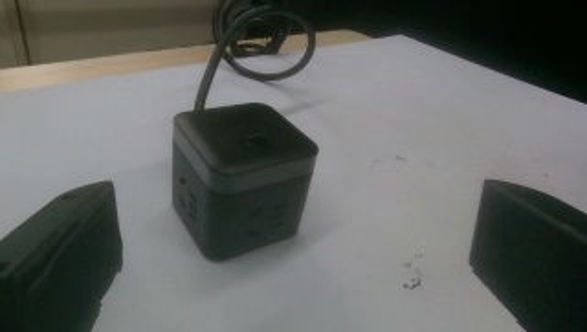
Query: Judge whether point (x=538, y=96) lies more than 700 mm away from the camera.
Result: no
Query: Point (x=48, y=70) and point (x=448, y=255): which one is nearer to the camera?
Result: The nearer to the camera, of point (x=48, y=70) and point (x=448, y=255), is point (x=448, y=255).
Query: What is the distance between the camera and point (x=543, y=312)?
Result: In this image, the depth of point (x=543, y=312) is roughly 79 mm.
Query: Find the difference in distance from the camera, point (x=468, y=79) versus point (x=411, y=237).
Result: Along the optical axis, point (x=468, y=79) is offset behind point (x=411, y=237) by 270 mm.
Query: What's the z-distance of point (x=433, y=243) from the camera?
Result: The camera sees point (x=433, y=243) at a depth of 248 mm.
